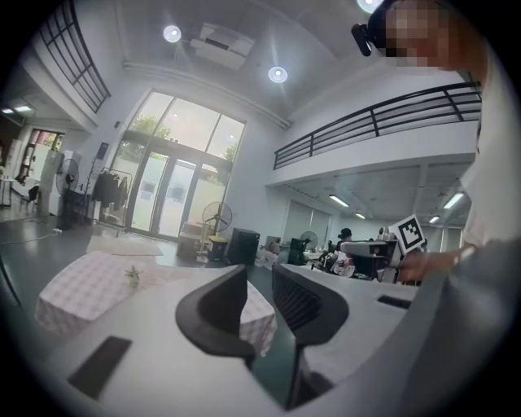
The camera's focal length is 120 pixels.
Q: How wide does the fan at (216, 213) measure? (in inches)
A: Roughly 28.1 in.
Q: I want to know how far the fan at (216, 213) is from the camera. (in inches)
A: I'd say 120.7 in.
